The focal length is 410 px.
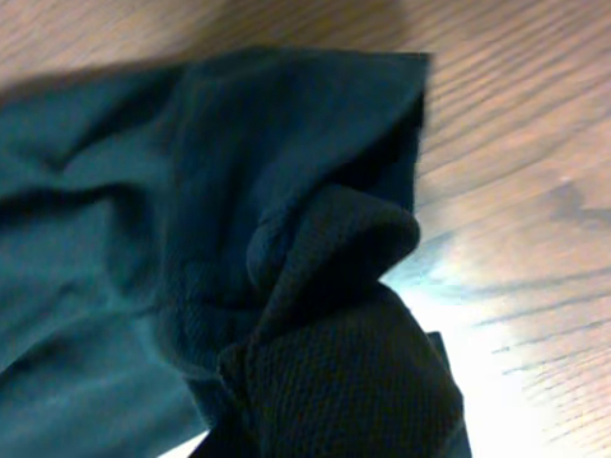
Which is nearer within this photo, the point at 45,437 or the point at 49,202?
the point at 49,202

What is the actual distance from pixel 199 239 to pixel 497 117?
5.44 inches

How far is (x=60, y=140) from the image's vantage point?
0.172 metres

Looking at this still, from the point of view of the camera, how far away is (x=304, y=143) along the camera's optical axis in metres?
0.170

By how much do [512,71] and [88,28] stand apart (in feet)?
0.562

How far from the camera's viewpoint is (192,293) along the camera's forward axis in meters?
0.180

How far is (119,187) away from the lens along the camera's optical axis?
181 millimetres

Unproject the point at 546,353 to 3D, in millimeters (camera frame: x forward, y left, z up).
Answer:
(220, -127, -65)

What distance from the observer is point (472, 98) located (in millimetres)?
173

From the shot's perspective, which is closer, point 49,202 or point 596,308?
point 49,202

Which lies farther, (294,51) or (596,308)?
(596,308)

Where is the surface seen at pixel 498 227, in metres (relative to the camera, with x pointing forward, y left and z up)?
(0.194, -0.089, 0.001)

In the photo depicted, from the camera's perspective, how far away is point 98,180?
17.8 centimetres

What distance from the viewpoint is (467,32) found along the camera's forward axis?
0.539 feet

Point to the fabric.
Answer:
(335, 369)

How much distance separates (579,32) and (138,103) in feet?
0.594

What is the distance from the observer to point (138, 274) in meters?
0.190

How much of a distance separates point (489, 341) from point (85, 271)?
0.203 metres
